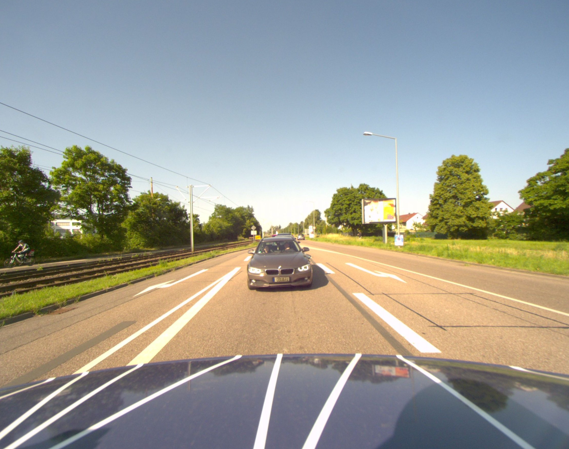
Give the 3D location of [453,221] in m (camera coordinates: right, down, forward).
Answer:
(28.46, -0.36, 39.71)

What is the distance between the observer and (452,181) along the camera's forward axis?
40.5 meters

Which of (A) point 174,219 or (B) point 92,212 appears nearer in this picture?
(B) point 92,212

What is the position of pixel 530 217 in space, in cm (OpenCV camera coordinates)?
(3116, -78, 3015)

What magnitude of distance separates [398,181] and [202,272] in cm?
1745

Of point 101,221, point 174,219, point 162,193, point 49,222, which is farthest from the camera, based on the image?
point 174,219

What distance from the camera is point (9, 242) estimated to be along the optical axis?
56.9 ft

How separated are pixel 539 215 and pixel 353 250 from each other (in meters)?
27.3

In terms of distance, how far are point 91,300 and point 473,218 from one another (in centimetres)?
5005

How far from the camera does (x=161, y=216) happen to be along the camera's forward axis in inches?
1328

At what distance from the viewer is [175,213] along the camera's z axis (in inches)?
1598

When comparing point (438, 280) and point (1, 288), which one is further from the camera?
point (1, 288)

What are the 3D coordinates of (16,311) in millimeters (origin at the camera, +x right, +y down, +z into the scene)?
(-6313, 2069, 5259)

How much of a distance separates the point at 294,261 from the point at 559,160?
39.6 m

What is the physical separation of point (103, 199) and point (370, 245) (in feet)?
99.4

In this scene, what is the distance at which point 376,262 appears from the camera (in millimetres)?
13073

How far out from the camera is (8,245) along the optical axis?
1708 centimetres

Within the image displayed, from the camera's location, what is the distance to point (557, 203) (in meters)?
25.5

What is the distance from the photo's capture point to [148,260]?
1819cm

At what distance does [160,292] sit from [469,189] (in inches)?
1859

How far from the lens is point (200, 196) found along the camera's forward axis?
25145 mm

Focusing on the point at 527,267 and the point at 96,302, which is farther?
the point at 527,267

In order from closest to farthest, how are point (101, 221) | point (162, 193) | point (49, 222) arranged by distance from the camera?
point (49, 222), point (101, 221), point (162, 193)
